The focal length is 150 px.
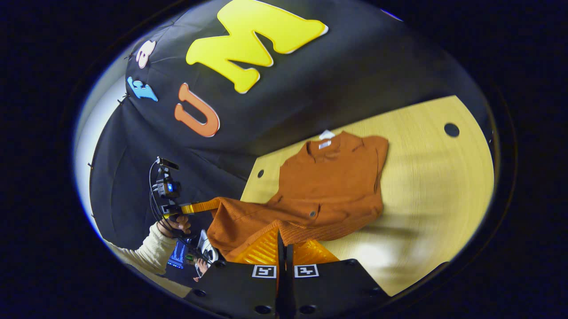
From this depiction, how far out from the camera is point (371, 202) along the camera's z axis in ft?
0.91

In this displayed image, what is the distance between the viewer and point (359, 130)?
43.5 centimetres

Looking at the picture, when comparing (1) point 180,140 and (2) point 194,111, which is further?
(1) point 180,140

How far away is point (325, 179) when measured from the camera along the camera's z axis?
0.41 m

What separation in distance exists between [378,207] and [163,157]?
1.06 metres

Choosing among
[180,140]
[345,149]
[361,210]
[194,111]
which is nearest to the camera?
[361,210]

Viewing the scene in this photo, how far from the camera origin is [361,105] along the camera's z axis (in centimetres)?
35.9

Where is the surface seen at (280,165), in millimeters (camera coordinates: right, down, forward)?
(-23, 16, 679)

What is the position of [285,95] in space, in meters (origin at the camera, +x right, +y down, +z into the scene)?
(0.000, -0.220, 0.362)

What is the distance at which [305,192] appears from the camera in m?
0.45

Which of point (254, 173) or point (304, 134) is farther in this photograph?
point (254, 173)

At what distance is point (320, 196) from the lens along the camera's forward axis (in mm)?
394

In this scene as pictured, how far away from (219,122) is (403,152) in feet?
2.18

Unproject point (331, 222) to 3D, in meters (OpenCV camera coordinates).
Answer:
(0.121, 0.174, 0.324)

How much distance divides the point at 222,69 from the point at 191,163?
0.71 metres

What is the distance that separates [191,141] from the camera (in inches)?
27.00

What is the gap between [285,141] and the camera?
2.169ft

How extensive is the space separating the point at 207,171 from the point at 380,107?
1031 mm

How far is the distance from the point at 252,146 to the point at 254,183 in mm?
234

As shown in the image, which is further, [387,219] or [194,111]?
[194,111]

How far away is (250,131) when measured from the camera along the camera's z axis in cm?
56.7

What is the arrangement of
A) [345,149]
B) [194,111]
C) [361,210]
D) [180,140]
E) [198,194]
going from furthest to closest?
[198,194] → [180,140] → [194,111] → [345,149] → [361,210]

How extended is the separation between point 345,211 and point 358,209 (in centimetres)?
3.6
